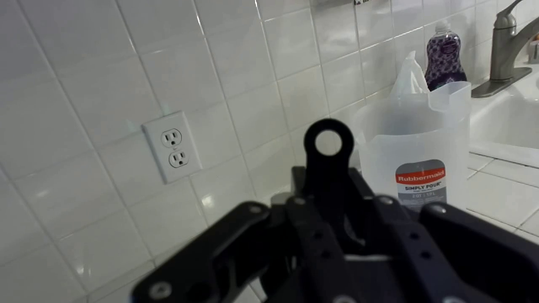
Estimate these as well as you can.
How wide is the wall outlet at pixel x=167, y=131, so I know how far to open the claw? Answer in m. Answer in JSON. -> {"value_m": 0.069}
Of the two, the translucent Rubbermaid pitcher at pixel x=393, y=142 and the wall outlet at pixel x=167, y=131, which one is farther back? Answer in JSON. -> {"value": "wall outlet"}
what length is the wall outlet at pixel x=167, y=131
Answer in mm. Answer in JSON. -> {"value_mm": 111}
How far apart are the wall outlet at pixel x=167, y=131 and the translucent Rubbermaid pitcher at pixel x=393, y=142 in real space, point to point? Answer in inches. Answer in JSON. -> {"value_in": 14.2}
